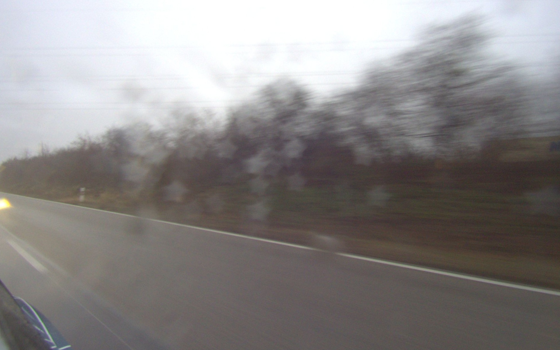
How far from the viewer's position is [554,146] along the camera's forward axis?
7.53m

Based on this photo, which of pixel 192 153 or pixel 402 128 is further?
pixel 192 153

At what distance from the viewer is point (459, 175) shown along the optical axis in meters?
8.65

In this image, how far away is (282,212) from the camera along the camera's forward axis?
10.9m

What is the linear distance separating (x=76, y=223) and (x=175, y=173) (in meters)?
9.07

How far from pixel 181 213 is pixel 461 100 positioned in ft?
37.2

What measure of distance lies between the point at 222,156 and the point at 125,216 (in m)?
5.58

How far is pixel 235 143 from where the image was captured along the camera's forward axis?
50.3ft

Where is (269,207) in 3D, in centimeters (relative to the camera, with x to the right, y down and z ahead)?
(-41, 121, 1142)

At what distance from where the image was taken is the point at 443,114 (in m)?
9.04

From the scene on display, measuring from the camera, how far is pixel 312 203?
10.4 meters

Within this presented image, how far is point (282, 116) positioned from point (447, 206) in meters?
8.01

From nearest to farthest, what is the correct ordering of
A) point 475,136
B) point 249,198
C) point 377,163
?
point 475,136 < point 377,163 < point 249,198

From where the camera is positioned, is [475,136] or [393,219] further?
[475,136]

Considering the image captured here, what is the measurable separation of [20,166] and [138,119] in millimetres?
55484

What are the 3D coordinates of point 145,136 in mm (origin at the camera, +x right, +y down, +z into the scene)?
(-12165, -3410, 26589)

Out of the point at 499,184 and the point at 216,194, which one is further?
the point at 216,194

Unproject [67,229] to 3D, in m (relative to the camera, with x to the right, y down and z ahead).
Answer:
(-6.42, 1.60, 8.88)

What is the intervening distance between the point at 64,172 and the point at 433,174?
3926 centimetres

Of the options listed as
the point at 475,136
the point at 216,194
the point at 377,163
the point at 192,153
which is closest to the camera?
the point at 475,136

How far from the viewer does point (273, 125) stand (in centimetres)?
1362

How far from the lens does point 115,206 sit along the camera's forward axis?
16.8m

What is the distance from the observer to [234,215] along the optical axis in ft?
38.0
